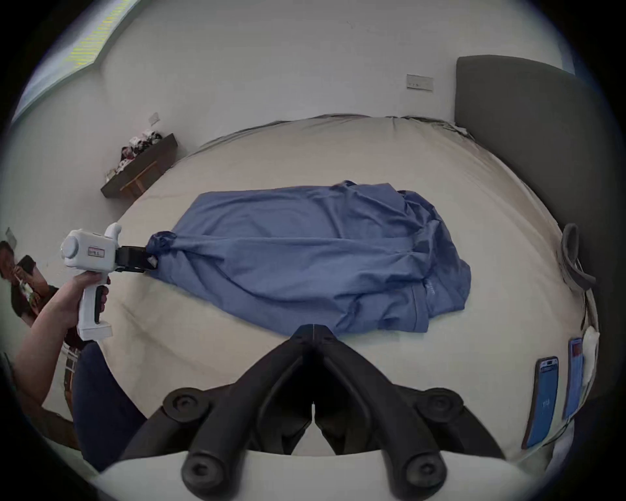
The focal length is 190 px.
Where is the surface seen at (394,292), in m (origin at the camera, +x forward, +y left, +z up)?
(0.229, -0.110, -0.056)

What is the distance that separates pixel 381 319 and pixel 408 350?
5.2 cm

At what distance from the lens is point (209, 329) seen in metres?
0.238

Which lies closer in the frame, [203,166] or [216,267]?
[216,267]

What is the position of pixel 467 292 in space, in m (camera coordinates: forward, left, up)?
(0.205, -0.224, -0.060)

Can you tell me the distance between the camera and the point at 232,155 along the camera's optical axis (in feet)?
2.518

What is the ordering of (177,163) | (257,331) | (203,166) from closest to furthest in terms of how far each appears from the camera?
(257,331) < (203,166) < (177,163)

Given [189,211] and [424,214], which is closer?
[424,214]

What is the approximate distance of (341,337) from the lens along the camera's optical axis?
8.30 inches

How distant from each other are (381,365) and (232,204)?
0.474m

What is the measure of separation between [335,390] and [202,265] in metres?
0.339

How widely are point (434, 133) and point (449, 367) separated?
96.5cm

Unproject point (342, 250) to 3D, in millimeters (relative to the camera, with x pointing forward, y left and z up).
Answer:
(282, -45, 2)

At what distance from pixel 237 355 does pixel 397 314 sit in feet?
0.705

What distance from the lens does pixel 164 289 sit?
0.301 m

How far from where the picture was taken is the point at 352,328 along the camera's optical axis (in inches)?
8.41

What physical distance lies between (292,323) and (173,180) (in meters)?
1.018

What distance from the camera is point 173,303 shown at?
0.276 meters

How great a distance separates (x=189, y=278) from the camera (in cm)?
30.0

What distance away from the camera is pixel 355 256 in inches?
10.81

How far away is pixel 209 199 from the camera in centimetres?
49.5

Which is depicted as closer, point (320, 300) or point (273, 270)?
point (320, 300)

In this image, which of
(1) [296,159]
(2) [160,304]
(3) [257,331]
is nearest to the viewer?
(3) [257,331]
